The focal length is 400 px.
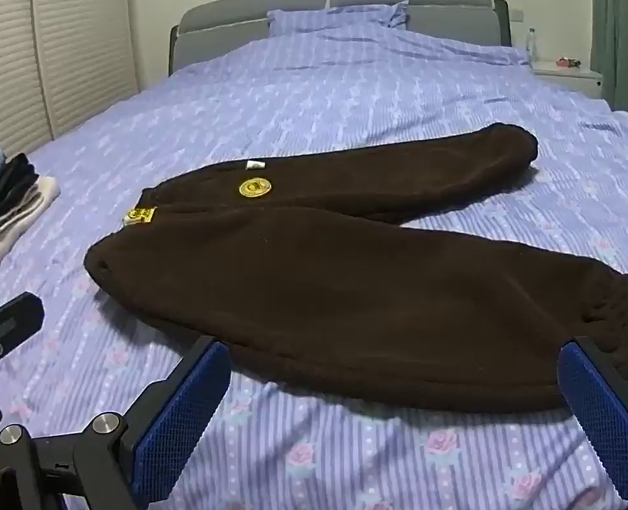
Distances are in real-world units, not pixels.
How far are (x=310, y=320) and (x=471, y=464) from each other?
163 mm

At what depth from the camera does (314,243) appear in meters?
0.366

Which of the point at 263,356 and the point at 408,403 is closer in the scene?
the point at 408,403

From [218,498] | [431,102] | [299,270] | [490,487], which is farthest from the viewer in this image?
[431,102]

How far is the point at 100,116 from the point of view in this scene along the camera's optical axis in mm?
1220

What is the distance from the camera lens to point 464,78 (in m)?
1.010

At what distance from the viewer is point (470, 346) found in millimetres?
264

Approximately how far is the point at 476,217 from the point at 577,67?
7.102 feet

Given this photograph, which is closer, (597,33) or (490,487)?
(490,487)

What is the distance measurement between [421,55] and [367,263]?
1371mm

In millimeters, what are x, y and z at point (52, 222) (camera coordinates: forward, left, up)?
(554, 435, 41)

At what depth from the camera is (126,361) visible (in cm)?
33.3

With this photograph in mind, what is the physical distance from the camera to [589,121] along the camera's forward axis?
62.3 cm

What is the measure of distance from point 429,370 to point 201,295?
0.194 m

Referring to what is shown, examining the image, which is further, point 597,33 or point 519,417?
point 597,33

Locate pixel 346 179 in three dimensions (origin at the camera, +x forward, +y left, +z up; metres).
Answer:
(0.493, -0.040, 0.093)

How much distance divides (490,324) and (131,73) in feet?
8.964

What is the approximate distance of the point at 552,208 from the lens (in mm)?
404

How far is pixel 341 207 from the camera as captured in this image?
0.421 metres

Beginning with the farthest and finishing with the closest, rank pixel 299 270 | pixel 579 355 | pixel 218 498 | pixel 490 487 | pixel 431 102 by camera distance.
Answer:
pixel 431 102 > pixel 299 270 > pixel 218 498 > pixel 490 487 > pixel 579 355

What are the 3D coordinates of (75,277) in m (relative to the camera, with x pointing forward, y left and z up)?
(0.431, 0.297, -0.034)

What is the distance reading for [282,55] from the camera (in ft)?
4.869

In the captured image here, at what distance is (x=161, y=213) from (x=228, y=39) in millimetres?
1801
